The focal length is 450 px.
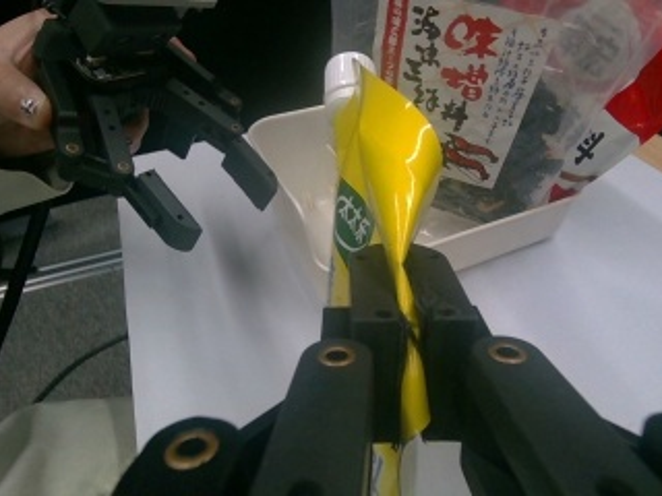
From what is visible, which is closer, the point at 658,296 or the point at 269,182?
the point at 269,182

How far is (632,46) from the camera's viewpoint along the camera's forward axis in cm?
21.4

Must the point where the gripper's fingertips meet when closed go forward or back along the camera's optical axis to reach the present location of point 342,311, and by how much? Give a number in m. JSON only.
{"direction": "back", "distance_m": 0.021}

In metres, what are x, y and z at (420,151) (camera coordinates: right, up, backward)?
(0.022, 0.024, -0.111)

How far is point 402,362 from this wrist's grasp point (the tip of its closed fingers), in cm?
3.5

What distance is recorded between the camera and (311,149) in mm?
370

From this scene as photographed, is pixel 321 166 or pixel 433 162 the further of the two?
pixel 321 166

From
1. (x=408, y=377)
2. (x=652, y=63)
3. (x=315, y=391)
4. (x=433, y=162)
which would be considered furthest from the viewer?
(x=652, y=63)

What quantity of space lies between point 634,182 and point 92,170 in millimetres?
450

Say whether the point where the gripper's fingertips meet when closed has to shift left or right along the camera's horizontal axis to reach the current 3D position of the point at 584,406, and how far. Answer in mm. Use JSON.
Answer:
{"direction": "right", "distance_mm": 18}

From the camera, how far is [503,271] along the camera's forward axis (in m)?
0.339

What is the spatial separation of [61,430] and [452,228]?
0.346 m

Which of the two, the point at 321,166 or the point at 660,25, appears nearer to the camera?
the point at 660,25

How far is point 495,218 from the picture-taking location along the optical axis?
13.12 inches

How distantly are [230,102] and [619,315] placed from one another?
11.80 inches

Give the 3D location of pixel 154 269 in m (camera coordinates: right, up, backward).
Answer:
(-0.138, -0.017, -0.359)

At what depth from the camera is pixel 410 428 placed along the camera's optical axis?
0.080 metres

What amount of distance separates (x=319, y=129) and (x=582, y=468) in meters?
0.339

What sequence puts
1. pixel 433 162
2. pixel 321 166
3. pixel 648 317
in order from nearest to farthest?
pixel 433 162
pixel 648 317
pixel 321 166

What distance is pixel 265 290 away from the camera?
0.339 meters

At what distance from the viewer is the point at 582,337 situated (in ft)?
0.966

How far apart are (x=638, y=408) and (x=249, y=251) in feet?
0.949

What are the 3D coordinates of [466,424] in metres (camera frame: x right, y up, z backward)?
(0.023, -0.030, -0.076)

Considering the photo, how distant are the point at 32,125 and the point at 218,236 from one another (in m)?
0.174

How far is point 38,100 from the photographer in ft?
0.731

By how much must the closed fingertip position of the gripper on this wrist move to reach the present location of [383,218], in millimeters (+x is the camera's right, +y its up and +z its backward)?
(-2, 14, 4)

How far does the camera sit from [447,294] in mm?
87
